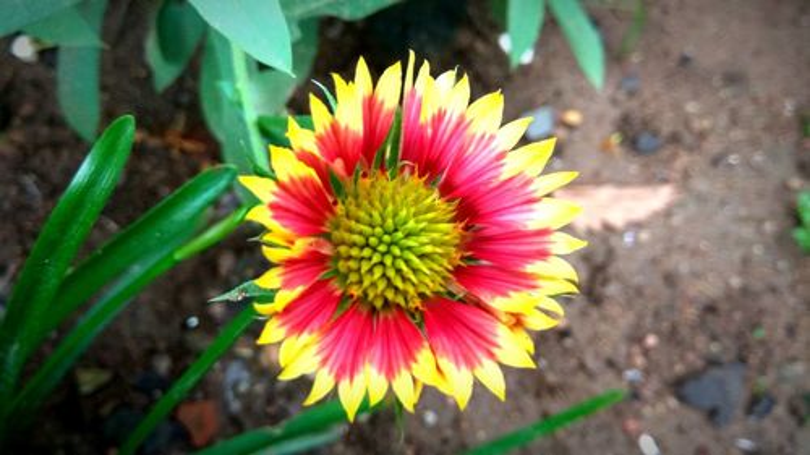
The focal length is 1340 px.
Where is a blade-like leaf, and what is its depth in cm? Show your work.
Position in the image: (141, 242)
Opposite edges: (38, 340), (234, 169)
Apparent size = √((234 - 38)² + (340 - 169)²) = 260 px
Physical size ≈ 5.6 cm
Distance = focal length · physical size / apparent size = 1340 · 5.6 / 260 = 28.9 cm
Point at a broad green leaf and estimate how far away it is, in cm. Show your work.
Position in the image: (99, 324)
Opposite edges: (5, 428), (242, 211)
Apparent size = √((242 - 5)² + (428 - 211)²) = 321 px
Physical size ≈ 7.3 cm
Distance = focal length · physical size / apparent size = 1340 · 7.3 / 321 = 30.5 cm
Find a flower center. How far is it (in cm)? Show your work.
Position in the image: (394, 240)
Opposite edges: (375, 175), (413, 308)
Apparent size = √((413 - 375)² + (308 - 175)²) = 138 px
Physical size ≈ 2.8 cm
Distance = focal length · physical size / apparent size = 1340 · 2.8 / 138 = 27.2 cm
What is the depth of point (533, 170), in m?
0.258
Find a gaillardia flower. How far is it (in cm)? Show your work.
Position in the image: (410, 240)
Opposite edges: (381, 399), (426, 65)
Apparent size = √((426 - 381)² + (399 - 65)²) = 337 px
Physical size ≈ 6.5 cm
Distance = focal length · physical size / apparent size = 1340 · 6.5 / 337 = 25.8 cm
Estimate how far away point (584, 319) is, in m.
0.401
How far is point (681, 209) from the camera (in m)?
0.424
